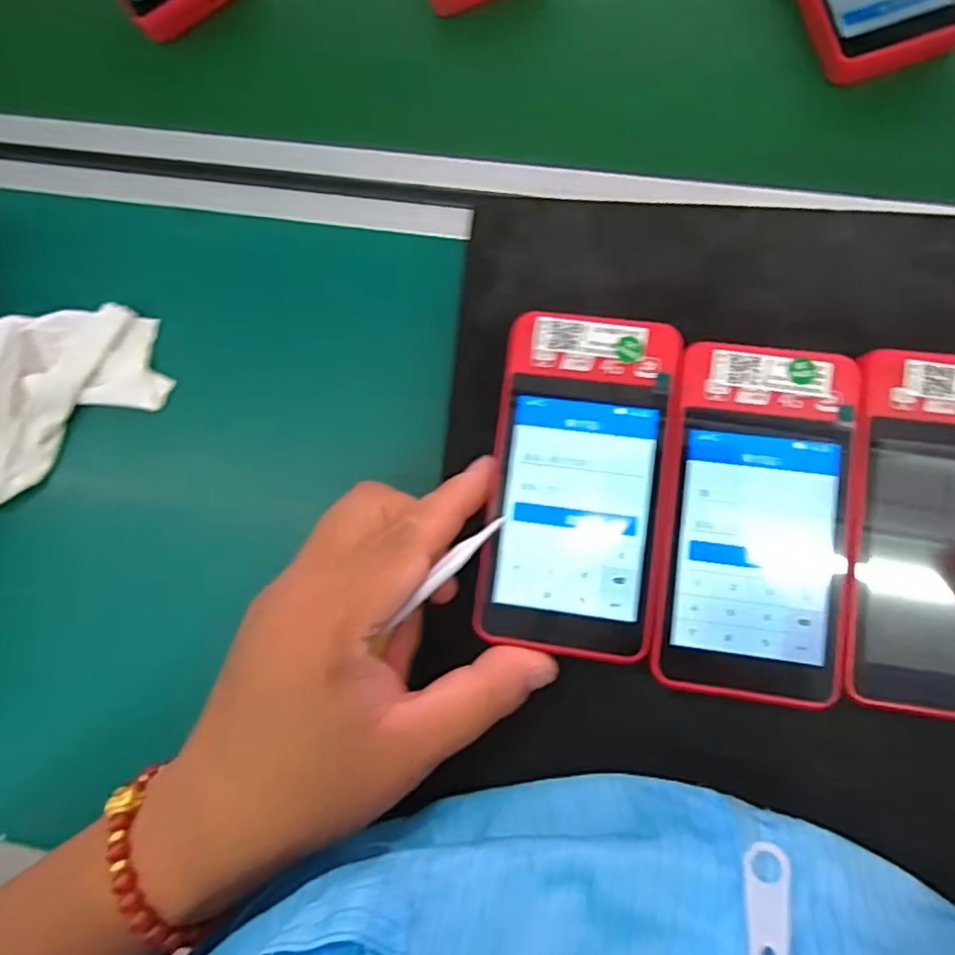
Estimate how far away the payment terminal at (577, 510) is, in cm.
23.7
